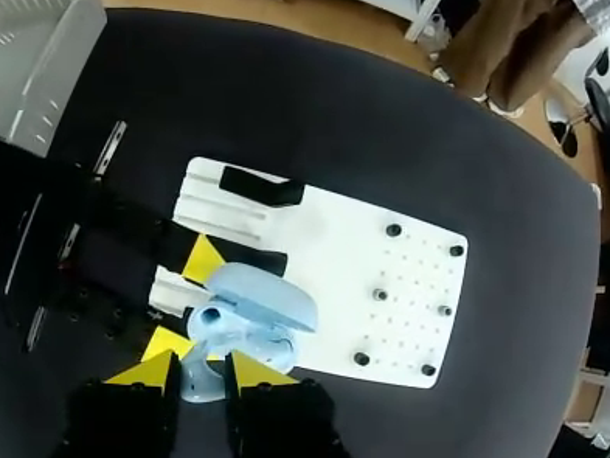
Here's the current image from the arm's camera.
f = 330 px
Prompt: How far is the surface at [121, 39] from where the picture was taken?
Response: 11.5in or so.

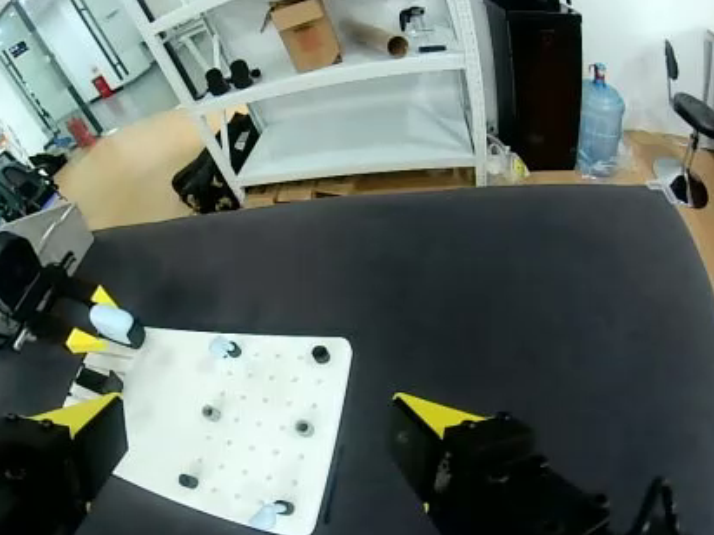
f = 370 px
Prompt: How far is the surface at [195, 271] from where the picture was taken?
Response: 15.4in or so.

